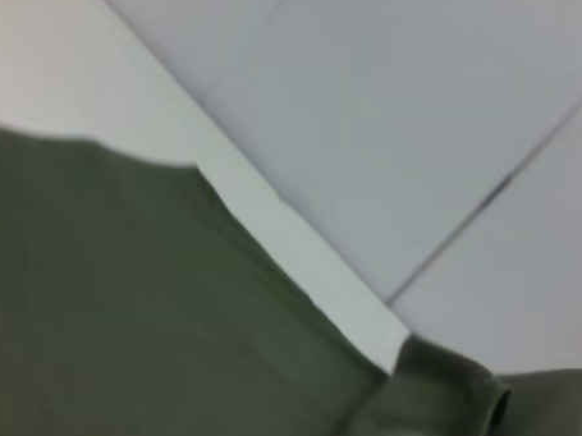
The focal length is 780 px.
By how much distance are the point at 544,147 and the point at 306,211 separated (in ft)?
0.959

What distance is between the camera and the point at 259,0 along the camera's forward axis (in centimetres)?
106.4

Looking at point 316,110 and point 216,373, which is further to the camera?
point 316,110

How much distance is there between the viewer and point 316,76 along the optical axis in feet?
3.344

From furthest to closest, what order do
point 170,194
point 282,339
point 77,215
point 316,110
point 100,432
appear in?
point 316,110, point 170,194, point 282,339, point 77,215, point 100,432

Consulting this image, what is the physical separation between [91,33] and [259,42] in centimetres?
23.8

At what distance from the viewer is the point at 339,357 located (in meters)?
0.626

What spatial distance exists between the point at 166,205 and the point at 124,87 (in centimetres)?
26.8

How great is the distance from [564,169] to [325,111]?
0.298 m

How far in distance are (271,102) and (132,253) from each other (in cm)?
57.4

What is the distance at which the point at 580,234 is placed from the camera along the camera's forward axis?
86.9 centimetres

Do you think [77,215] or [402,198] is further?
[402,198]

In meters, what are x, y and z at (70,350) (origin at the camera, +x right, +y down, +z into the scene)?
(-0.103, 0.063, 0.363)

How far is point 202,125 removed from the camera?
0.979m

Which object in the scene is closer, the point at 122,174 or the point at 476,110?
the point at 122,174

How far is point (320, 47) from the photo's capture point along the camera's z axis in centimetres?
102.2

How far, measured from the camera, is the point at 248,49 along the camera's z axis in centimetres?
106.3

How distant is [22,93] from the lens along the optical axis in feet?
1.938

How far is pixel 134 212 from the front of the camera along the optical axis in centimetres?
56.0

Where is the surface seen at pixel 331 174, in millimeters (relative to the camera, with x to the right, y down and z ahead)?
(52, -56, 996)

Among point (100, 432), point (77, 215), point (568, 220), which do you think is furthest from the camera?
point (568, 220)

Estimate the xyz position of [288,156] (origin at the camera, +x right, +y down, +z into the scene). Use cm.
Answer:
(-0.3, -8.1, 102.2)

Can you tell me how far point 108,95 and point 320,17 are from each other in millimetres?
368
